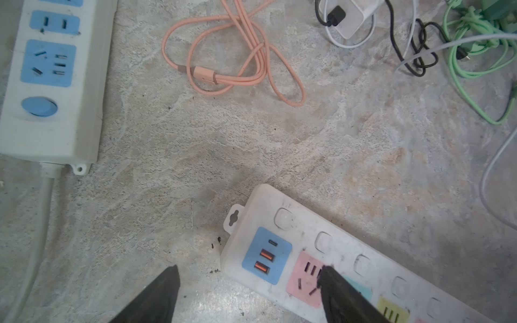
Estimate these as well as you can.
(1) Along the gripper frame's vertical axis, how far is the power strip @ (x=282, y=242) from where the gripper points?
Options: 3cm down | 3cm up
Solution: 3cm down
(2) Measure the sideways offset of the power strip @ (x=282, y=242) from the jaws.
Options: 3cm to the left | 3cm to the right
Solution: 3cm to the right
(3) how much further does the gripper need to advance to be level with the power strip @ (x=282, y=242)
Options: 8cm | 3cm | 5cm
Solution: 5cm
